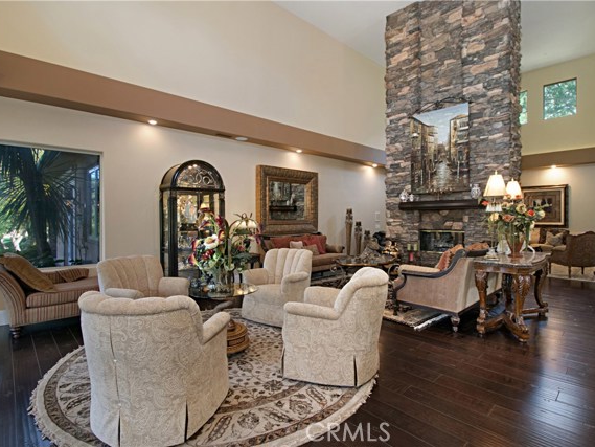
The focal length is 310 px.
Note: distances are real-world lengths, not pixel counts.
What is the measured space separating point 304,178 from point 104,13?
4.96m

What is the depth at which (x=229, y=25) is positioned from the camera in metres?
6.18

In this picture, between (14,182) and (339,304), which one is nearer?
(339,304)

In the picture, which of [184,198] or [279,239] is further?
[279,239]

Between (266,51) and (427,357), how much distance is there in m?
6.57

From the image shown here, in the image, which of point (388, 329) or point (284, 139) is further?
point (284, 139)

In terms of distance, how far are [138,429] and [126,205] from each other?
4.00 metres

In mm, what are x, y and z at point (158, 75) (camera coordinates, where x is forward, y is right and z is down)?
(5179, -2342, -2480)

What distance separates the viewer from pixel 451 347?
3444 millimetres

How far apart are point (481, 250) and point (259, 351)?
2961mm

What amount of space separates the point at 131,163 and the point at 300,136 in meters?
3.74

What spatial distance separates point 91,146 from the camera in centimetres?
465

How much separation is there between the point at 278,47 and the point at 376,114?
13.4 feet

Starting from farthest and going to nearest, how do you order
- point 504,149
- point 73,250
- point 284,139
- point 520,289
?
1. point 284,139
2. point 504,149
3. point 73,250
4. point 520,289

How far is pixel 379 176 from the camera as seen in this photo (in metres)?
10.5

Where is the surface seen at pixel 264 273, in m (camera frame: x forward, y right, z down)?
(4.44, -0.48, 0.71)

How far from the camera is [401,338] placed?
3671 mm

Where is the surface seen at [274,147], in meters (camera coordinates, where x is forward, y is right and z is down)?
(7.25, -0.54, -1.78)

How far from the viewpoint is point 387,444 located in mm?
1953

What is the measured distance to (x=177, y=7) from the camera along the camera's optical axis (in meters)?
5.40

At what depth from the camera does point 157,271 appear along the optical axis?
4.00m

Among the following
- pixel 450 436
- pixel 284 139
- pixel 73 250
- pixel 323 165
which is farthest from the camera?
pixel 323 165

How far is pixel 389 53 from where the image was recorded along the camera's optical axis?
300 inches
